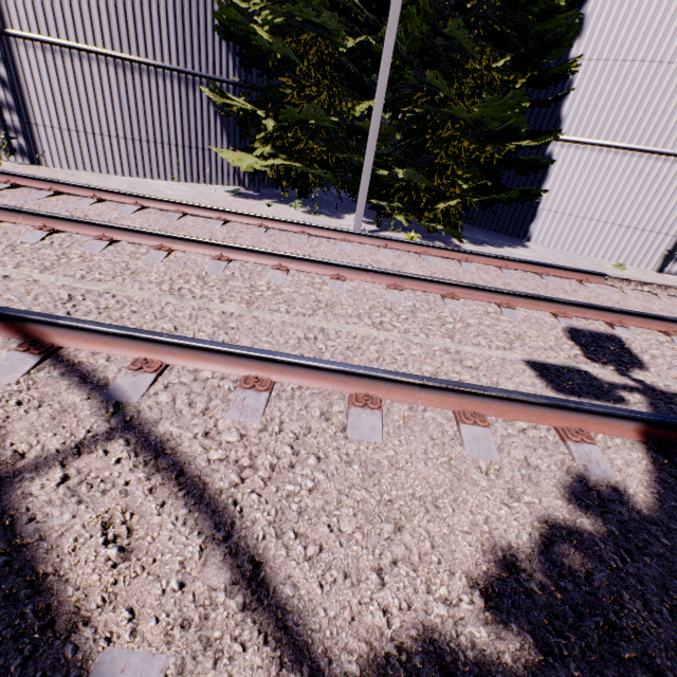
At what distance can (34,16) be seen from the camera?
307 inches

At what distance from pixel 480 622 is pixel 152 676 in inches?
48.6

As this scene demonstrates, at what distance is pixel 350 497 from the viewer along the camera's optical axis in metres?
1.80

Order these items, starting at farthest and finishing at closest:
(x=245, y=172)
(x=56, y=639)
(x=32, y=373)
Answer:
(x=245, y=172), (x=32, y=373), (x=56, y=639)

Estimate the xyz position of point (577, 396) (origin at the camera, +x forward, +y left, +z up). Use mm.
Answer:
(3018, -2126, -514)

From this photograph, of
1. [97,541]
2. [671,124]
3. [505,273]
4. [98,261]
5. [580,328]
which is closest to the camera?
[97,541]

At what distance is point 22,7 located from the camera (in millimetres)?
7699

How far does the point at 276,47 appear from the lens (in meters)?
7.49

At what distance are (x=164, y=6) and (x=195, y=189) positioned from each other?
417cm

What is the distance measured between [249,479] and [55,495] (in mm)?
875

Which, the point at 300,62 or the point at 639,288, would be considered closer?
the point at 639,288

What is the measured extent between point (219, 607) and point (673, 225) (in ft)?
42.2

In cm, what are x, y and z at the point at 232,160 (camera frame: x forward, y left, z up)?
(902, 283, 475)

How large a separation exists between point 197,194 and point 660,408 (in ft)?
33.3

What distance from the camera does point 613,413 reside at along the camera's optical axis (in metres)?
2.48

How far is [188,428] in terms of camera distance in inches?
80.0

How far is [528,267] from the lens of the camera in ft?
21.4

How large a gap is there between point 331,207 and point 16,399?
9.73 metres

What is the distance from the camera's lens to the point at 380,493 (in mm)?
1854

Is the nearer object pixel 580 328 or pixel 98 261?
pixel 98 261

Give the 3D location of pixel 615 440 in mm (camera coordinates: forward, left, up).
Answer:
(2531, -2069, -763)

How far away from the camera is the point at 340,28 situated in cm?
725

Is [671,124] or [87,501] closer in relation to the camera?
[87,501]
